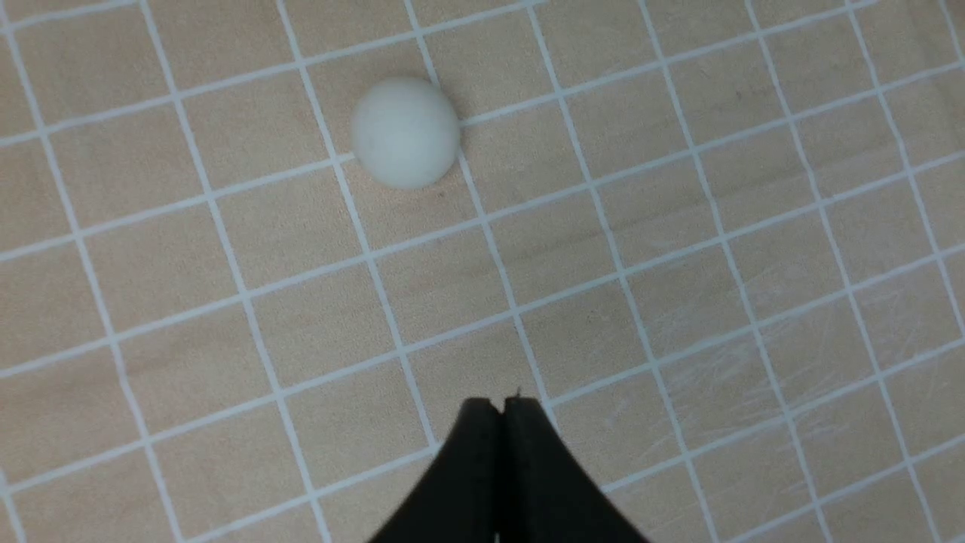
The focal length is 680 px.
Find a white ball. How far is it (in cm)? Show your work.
Location: (403, 118)
Endpoints: (405, 78), (405, 188)
Size in pixels = 188 - 78 = 110 px
Real size: about 3.9 cm
Distance from the camera = focal length * real size / size in pixels = 680 * 3.9 / 110 = 24.1 cm
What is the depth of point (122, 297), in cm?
24.7
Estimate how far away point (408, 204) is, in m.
0.268
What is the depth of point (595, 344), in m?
0.277
